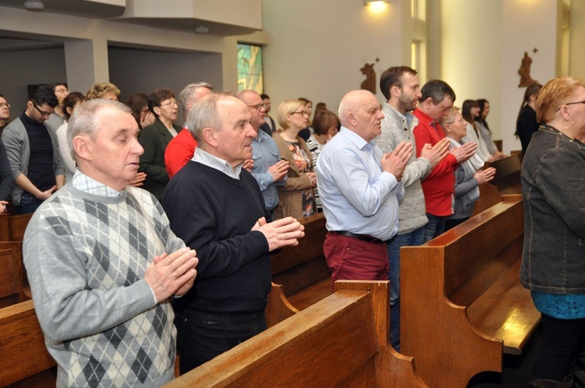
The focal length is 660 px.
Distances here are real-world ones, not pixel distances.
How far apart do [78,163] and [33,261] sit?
0.31 m

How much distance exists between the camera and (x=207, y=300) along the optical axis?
2.15 metres

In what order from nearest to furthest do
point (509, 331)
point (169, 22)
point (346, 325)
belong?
point (346, 325) < point (509, 331) < point (169, 22)

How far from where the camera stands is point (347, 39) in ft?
40.5

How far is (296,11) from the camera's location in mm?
12670

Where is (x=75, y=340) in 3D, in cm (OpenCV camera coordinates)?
(-54, 36, 163)

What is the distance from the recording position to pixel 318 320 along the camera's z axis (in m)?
1.78

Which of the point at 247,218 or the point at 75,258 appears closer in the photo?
the point at 75,258

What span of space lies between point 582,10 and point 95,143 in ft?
49.9

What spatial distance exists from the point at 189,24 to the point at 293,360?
9.28 meters

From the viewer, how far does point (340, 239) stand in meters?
3.04

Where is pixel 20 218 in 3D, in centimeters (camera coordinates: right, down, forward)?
(-161, 14, 392)

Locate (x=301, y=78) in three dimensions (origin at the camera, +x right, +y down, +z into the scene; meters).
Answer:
(0.17, -2.24, 12.82)

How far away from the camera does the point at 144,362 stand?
5.56 feet

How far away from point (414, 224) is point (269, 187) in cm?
86

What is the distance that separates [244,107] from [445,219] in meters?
2.28

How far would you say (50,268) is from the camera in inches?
61.1

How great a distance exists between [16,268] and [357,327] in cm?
167

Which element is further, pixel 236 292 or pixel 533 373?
pixel 533 373

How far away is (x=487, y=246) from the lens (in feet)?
11.9

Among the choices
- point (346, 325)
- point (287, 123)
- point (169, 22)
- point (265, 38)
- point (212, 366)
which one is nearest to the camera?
point (212, 366)

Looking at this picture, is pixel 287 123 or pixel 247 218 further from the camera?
pixel 287 123

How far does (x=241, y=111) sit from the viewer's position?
2.28 metres
